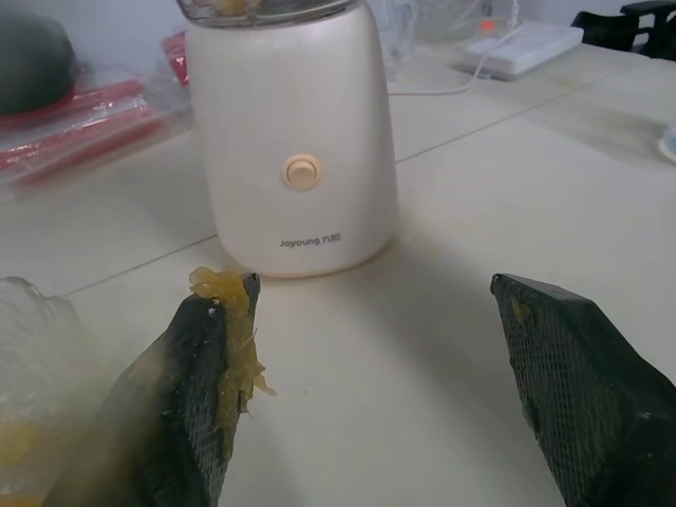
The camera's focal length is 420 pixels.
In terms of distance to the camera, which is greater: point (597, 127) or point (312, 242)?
Point (597, 127)

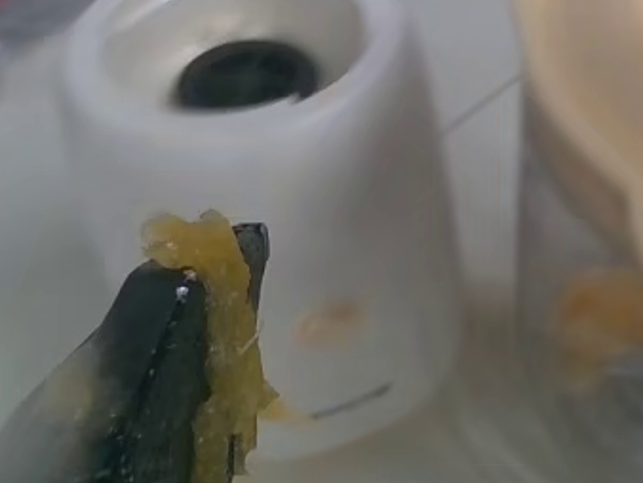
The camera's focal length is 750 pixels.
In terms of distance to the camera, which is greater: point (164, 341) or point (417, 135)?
Point (417, 135)

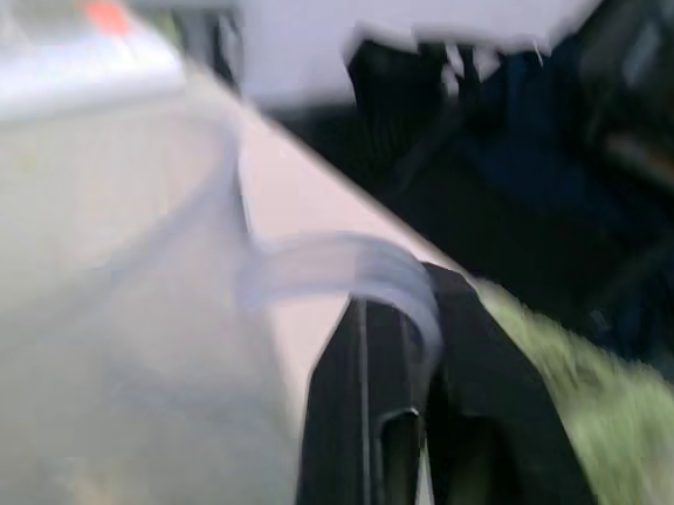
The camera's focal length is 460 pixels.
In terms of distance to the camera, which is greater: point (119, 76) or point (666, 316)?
Point (666, 316)

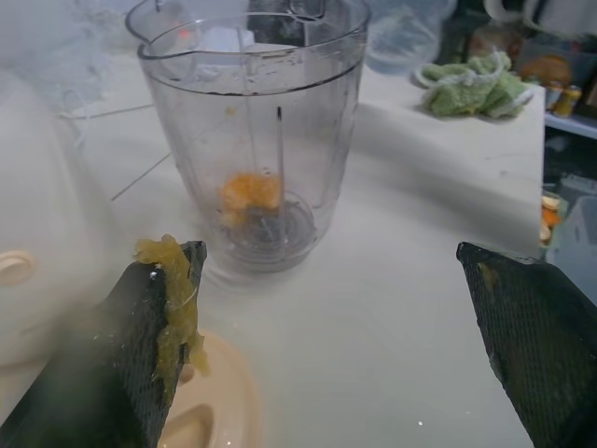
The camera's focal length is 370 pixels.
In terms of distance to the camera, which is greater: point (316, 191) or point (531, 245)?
Point (531, 245)

